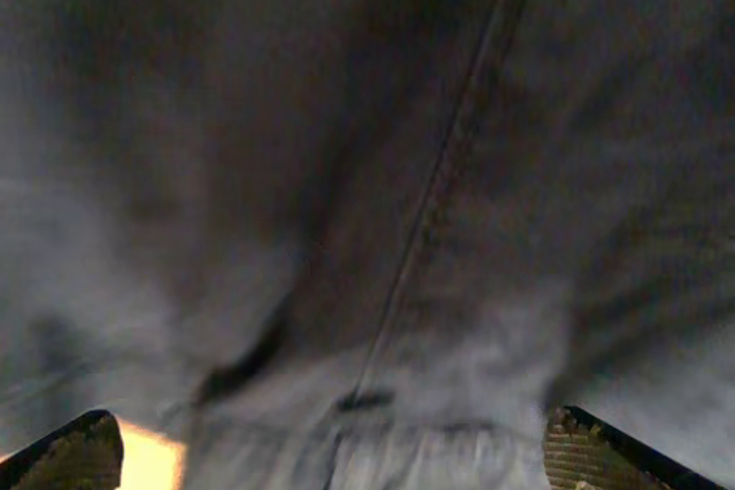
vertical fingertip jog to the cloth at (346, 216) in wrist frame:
up 33 mm
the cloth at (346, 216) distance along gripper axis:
29 mm
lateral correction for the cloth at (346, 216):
right 4 mm
